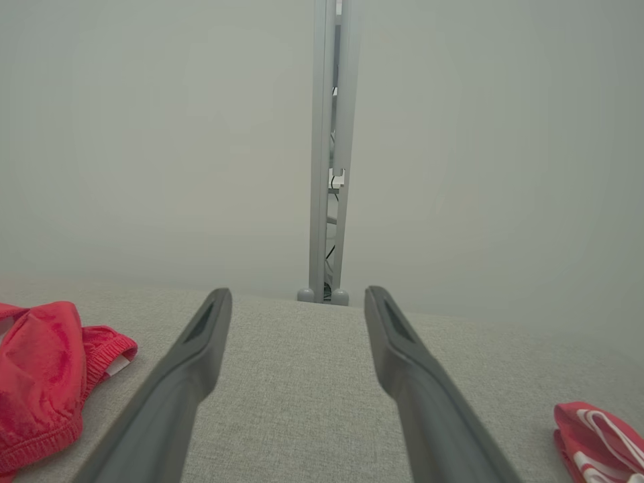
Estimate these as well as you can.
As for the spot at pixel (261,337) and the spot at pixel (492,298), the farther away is the spot at pixel (492,298).
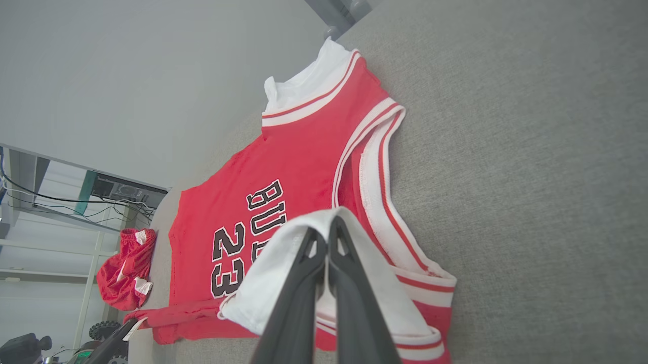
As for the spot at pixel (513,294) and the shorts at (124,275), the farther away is the shorts at (124,275).
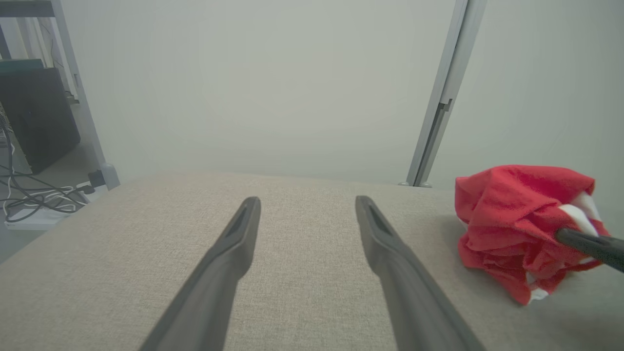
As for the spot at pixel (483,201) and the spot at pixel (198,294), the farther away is the spot at pixel (483,201).
